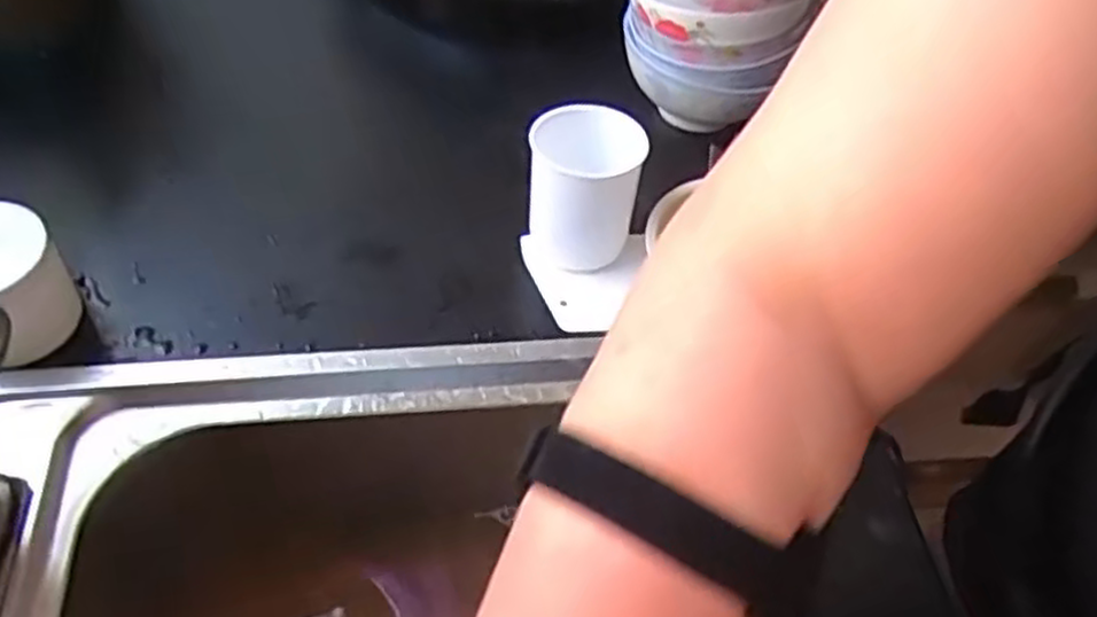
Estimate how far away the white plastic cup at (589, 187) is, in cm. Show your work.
Endpoints: (589, 104), (589, 272)
Physical size ≈ 10.4 cm
Size in the image = 272 − 104 = 168 px
Focal length ≈ 850 px
Distance = focal length × physical size ÷ size in the image = 850 × 10.4 ÷ 168 = 52.6 cm
